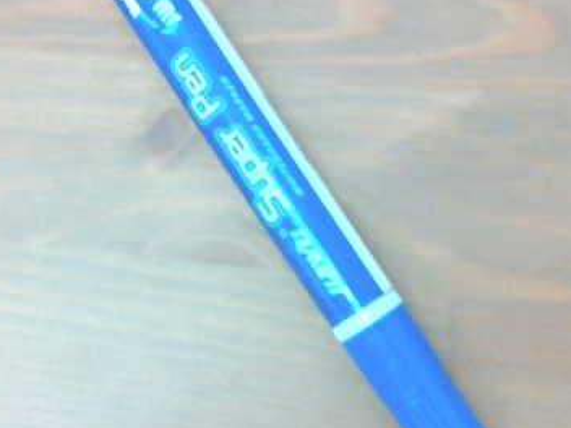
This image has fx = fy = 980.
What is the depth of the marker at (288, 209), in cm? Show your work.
Actual size: about 1.5 cm
Opposite edges: (264, 226), (324, 186)
Size in the image = sqrt((324 - 264)^2 + (226 - 186)^2) = 72 px
Distance from the camera = focal length * actual size / size in the image = 980 * 1.5 / 72 = 20.4 cm
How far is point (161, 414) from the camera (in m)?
0.222
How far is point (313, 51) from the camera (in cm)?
23.0
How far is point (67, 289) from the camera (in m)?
0.225
